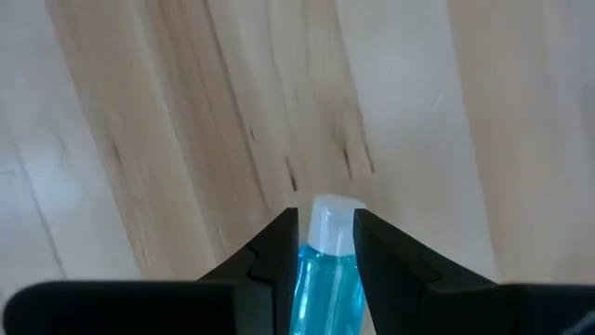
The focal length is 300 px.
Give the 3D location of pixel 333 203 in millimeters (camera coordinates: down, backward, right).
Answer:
(16, -141, 17)

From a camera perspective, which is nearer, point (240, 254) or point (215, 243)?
point (240, 254)

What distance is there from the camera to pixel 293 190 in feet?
0.473

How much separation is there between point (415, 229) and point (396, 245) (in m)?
0.073

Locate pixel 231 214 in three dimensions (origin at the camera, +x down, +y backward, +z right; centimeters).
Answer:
(2.2, -15.0, -3.3)

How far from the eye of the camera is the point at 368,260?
86 millimetres

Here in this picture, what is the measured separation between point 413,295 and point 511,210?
0.103 metres

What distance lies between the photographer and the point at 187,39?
0.457 feet

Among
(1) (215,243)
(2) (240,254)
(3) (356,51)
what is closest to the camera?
(2) (240,254)

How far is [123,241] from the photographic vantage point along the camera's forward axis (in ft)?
0.525

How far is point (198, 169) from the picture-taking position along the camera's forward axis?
0.487ft

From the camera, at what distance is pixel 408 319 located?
0.064 metres

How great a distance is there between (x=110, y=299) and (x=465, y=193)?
0.458 ft

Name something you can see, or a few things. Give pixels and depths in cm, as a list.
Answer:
- small blue tube [327,270]: 13.9 cm

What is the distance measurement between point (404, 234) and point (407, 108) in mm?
70

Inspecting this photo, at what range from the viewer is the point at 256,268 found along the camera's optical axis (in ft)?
0.209

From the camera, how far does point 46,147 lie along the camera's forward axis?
157 millimetres

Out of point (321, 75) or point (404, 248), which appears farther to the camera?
point (321, 75)
